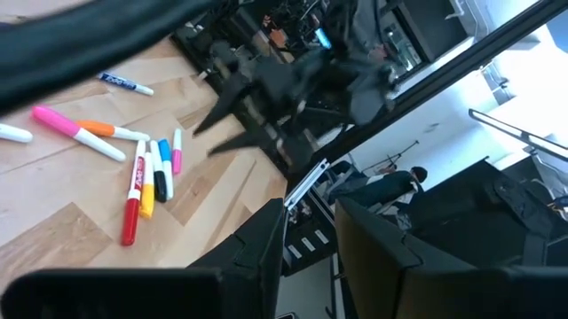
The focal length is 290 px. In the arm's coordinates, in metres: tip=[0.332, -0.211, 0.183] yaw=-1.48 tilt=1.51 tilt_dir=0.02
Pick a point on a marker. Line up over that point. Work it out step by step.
Marker: pixel (44, 114)
Spot straight below the gripper: below the image
Offset right in the image ≈ -0.134 m
Offset up in the image ≈ 0.153 m
Image right, in the arm's axes = (cos(yaw), sin(yaw)) = (cos(-1.48), sin(-1.48)) = (0.091, -0.996)
Image up, in the arm's axes = (-sin(yaw), cos(yaw)) = (0.996, 0.091)
Move = offset right × image right + offset up × image up = -0.134 × (0.091, -0.996) + 0.153 × (0.996, 0.091) = (0.140, 0.147) m
Target = tip + move = (0.332, -0.211) + (0.140, 0.147) = (0.472, -0.064) m
Length of the move = √(0.140² + 0.147²) = 0.203 m
Lined up to begin with (within 0.02 m)? 0.203 ≥ 0.02, so no
